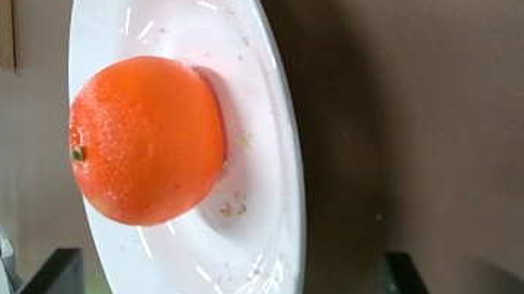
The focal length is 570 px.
Prompt: For my depth test, please say which of the plate at (205, 281) and the orange at (147, 150) is the farther object.
Response: the plate

Prompt: 4 centimeters wide hole, the orange at (147, 150) pass or not
Response: nope

Prompt: How far is the orange at (147, 150) to the plate at (205, 281)? A rough figure will do.
Response: 9 centimeters

